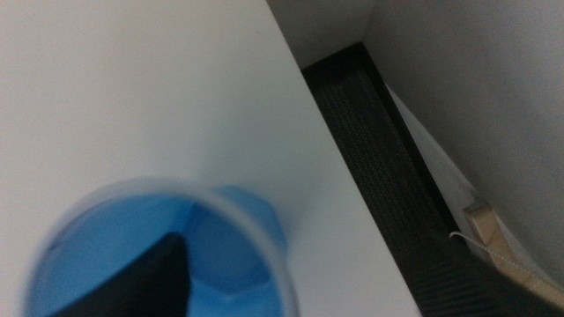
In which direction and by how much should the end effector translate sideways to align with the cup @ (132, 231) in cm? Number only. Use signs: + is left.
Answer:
+7.5
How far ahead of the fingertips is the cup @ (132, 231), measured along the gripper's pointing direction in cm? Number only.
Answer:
6.0
